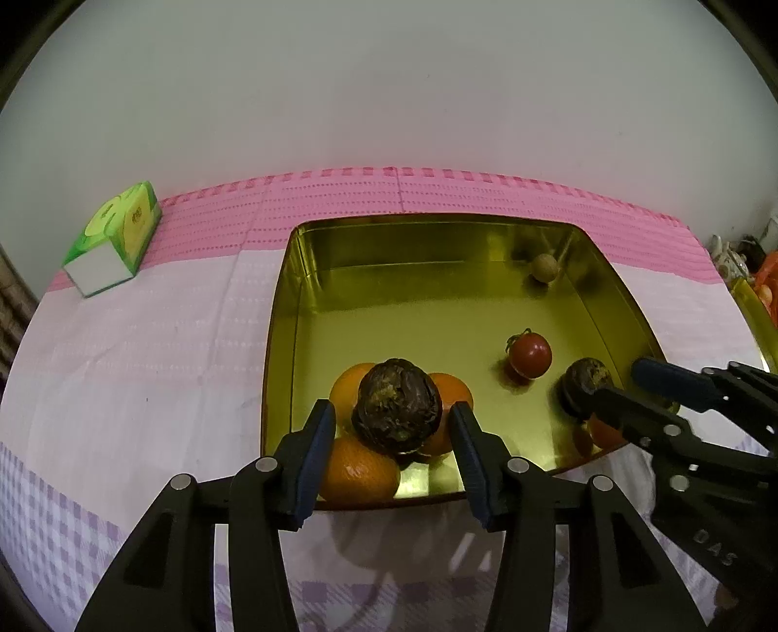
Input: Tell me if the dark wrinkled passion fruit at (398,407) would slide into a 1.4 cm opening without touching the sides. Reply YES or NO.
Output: NO
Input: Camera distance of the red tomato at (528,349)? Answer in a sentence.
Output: I'd say 16.6 cm.
